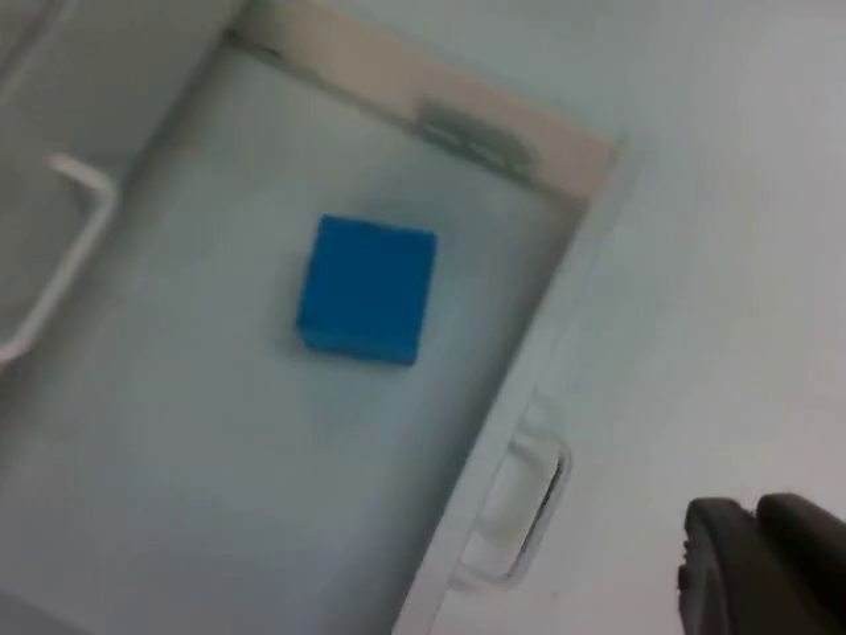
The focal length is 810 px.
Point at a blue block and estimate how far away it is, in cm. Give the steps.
Location: (369, 289)
Edge pixels: (305, 279), (427, 301)
Size in the image = √((427 − 305)² + (301 − 279)²) = 124 px
True size ≈ 5.0 cm
Distance = focal length × true size / size in the image = 810 × 5.0 / 124 = 32.7 cm
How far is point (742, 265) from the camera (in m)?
0.370
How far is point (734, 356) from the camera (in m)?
0.359
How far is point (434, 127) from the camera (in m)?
0.406
